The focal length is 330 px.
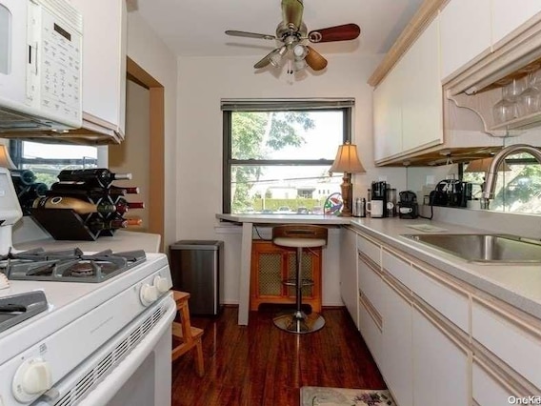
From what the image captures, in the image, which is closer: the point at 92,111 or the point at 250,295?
the point at 92,111

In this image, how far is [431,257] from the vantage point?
1.12 metres

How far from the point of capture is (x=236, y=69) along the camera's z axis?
3194mm

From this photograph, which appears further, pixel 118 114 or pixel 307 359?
pixel 307 359

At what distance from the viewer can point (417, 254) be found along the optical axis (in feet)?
4.13

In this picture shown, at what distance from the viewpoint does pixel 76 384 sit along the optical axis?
1.90ft

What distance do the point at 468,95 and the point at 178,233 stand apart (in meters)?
2.66

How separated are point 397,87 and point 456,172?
2.51ft

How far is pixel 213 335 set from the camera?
2515mm

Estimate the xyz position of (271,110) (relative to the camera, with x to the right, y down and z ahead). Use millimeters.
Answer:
(15, -915, 3216)

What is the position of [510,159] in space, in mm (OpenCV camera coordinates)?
(1367, -247, 1845)

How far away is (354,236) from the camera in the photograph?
2438 mm

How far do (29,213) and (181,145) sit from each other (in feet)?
6.22

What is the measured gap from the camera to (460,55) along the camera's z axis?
146cm

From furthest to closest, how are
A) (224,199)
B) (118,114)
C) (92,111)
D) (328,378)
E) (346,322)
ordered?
(224,199), (346,322), (328,378), (118,114), (92,111)

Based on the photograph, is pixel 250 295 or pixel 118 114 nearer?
pixel 118 114

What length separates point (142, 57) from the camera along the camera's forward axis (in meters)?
2.51

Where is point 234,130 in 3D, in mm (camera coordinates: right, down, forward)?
(-362, -740, 3320)

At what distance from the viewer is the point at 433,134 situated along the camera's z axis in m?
1.73

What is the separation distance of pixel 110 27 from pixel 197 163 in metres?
1.91

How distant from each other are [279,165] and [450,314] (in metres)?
2.44

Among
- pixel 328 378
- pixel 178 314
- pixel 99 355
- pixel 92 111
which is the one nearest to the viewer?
pixel 99 355

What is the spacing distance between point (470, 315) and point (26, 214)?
1.78 metres
